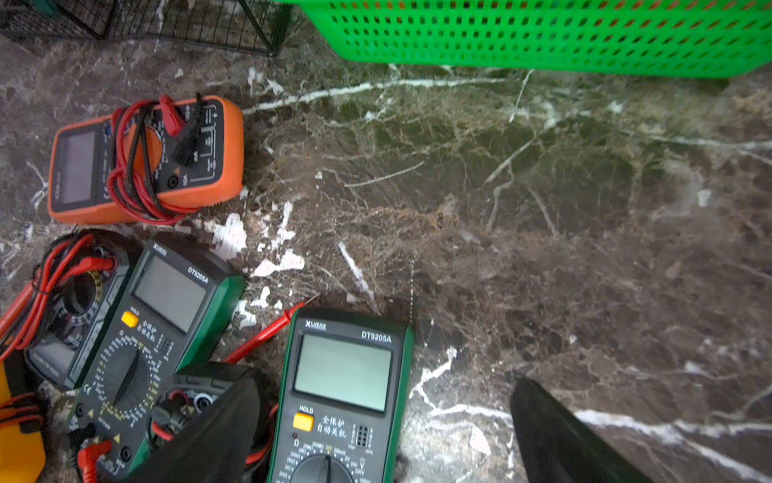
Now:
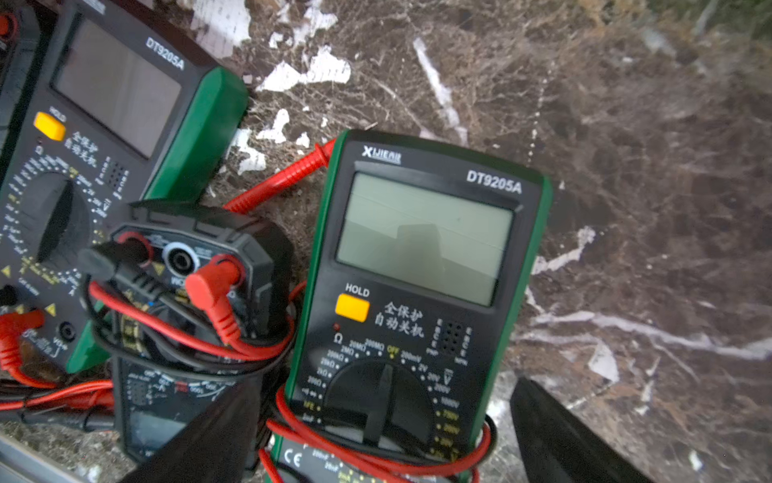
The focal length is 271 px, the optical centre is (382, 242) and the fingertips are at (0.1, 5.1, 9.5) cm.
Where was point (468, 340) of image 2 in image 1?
[371, 437]
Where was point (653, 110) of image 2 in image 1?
[474, 273]
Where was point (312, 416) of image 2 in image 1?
out of view
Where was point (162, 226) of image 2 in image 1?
[194, 385]
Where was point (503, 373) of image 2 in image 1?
[416, 456]
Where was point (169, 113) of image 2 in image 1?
[199, 306]
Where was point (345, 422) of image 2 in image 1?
out of view
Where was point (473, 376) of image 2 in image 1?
[377, 461]
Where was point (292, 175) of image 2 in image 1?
[270, 331]
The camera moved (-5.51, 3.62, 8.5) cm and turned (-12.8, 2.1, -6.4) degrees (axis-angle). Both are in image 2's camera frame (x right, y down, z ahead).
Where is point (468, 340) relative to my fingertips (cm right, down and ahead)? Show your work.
Match in image 1: (371, 437)
Lens distortion: small
With the camera's turn undone = (371, 437) rotated by (12.8, -2.1, 6.4) degrees = (347, 355)
Disparity in x = 347 - 468 = -121 px
Pixels from centre = 347 - 382 = -35 px
Depth = (focal length * move right - pixels from centre * move ahead) / disparity = (271 * (-5.51) - (-35) * 8.5) / (-121) = (-1493.21 - (-297.5)) / (-121) = -1195.71 / (-121) = 9.9 cm
Right of the camera ≈ 3.1 cm
Down from the camera ≈ 3.3 cm
Offset = (right, down, depth) - fingertips = (3.1, 3.3, 9.9) - (0.1, 5.1, 9.5) = (3.0, -1.8, 0.4) cm
Between the fingers? maybe
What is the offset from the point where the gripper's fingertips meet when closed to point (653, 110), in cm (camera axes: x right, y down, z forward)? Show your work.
Match in image 1: (474, 273)
Lens distortion: small
With the camera's turn undone = (474, 273) rotated by (12.8, -2.1, 6.4) degrees = (462, 222)
Disparity in x = 462 - 653 = -191 px
Pixels from centre = 462 - 382 = 80 px
Depth = (focal length * move right - pixels from centre * move ahead) / disparity = (271 * (-5.51) - 80 * 8.5) / (-191) = (-1493.21 - 680) / (-191) = -2173.21 / (-191) = 11.4 cm
Right of the camera ≈ 11.4 cm
Down from the camera ≈ -5.2 cm
Offset = (right, down, depth) - fingertips = (11.4, -5.2, 11.4) - (0.1, 5.1, 9.5) = (11.3, -10.3, 1.9) cm
Between the fingers? no
